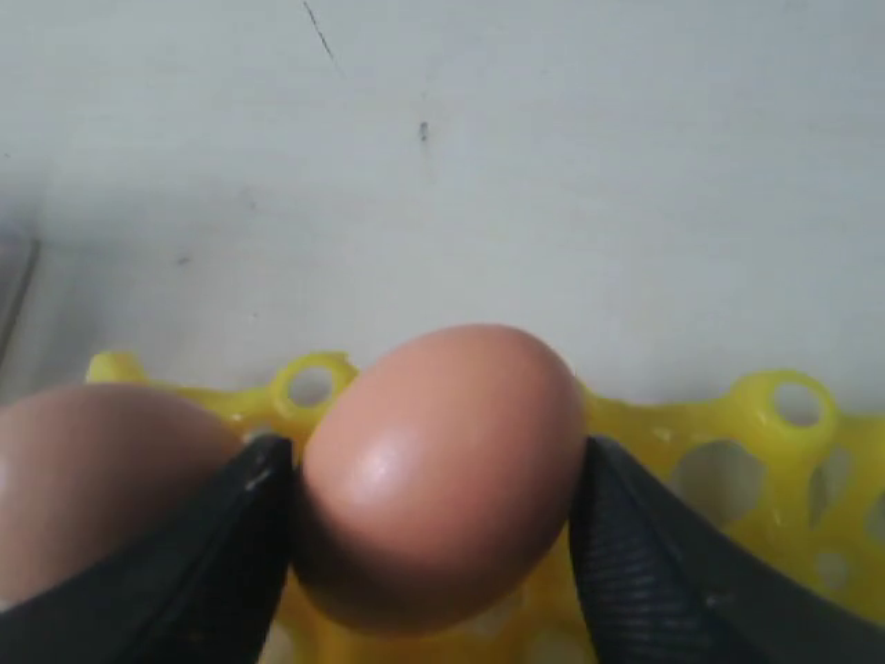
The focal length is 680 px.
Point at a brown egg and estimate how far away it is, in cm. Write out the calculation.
Position in the image: (440, 469)
Edge pixels: (423, 630), (456, 329)
Size in pixels = √((456 − 423)² + (630 − 329)²) = 303 px
Physical size ≈ 4.2 cm
Depth = focal length × physical size ÷ size in pixels = 680 × 4.2 ÷ 303 = 9.4 cm
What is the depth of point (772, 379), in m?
0.18
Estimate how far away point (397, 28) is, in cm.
23.2
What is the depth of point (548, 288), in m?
0.19
